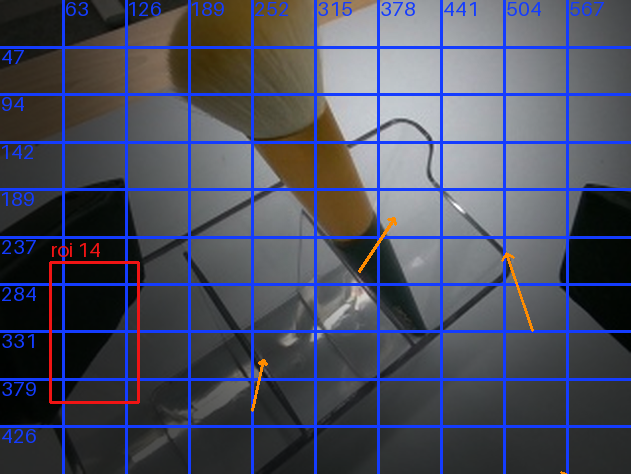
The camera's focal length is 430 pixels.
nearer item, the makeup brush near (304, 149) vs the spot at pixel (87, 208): the spot at pixel (87, 208)
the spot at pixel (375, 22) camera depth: 322 mm
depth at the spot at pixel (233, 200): 242 mm
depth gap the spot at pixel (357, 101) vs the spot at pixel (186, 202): 44 mm
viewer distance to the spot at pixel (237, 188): 246 mm
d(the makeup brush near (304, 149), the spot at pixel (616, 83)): 319 mm
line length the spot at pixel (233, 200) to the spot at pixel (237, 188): 8 mm
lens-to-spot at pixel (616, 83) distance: 308 mm
